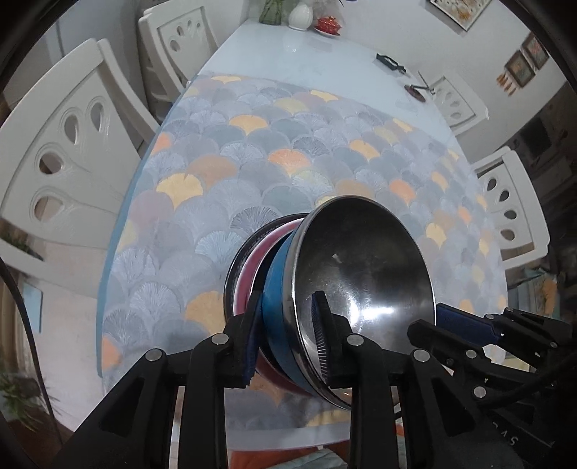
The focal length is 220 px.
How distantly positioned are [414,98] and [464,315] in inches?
30.00

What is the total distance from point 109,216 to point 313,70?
0.547m

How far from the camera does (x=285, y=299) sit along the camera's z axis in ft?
0.299

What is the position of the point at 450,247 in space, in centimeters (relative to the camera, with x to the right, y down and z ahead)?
(28.9, 1.2, 31.1)

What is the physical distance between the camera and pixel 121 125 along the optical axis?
281mm

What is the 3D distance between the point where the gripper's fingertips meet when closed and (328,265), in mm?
37

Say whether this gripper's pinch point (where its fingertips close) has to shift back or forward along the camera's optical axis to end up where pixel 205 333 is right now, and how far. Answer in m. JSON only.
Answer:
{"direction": "forward", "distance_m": 0.058}

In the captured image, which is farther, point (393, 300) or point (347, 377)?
point (393, 300)

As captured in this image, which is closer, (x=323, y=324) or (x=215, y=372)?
(x=215, y=372)

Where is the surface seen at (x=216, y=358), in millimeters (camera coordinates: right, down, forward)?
(-24, 40, 66)

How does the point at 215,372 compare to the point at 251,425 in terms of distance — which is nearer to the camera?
the point at 215,372

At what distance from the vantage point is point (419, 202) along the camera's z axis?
0.324 m

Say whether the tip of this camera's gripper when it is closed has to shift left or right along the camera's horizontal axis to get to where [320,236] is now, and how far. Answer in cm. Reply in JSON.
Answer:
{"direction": "right", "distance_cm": 2.2}

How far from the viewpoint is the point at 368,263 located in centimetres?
15.0

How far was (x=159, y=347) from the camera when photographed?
0.172 m

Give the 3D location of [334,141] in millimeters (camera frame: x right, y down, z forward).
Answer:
(76, -156, 319)

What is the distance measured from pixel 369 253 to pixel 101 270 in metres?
0.384

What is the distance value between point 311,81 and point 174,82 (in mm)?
324

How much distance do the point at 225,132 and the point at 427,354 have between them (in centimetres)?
32.1

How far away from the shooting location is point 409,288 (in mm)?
144

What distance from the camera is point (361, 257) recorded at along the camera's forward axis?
14.9cm

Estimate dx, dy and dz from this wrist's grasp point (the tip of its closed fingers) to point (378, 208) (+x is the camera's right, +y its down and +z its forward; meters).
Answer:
(0.060, -0.056, 0.004)

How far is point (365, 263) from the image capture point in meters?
0.150

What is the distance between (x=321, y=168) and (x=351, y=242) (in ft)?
0.583

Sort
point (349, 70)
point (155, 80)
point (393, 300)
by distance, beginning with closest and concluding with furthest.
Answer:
point (393, 300) → point (349, 70) → point (155, 80)

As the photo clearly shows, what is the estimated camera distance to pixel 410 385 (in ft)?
0.173

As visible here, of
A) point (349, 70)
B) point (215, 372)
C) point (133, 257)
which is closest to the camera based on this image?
point (215, 372)
